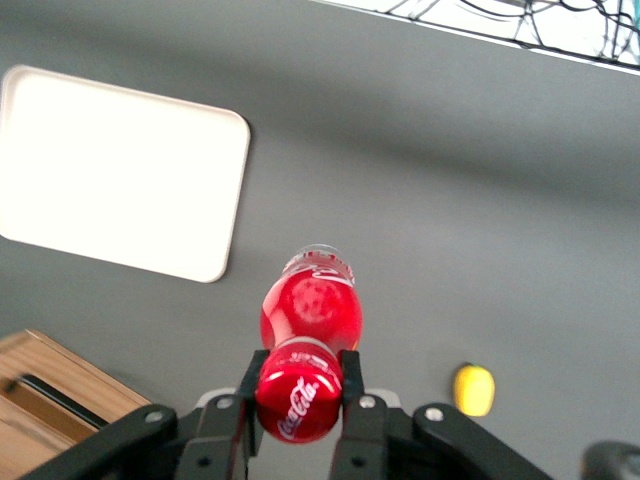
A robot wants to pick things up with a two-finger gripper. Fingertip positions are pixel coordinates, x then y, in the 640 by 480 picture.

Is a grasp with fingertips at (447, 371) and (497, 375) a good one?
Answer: Yes

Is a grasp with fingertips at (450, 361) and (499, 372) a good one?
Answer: No

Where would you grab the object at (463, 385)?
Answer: [[445, 377], [495, 396]]

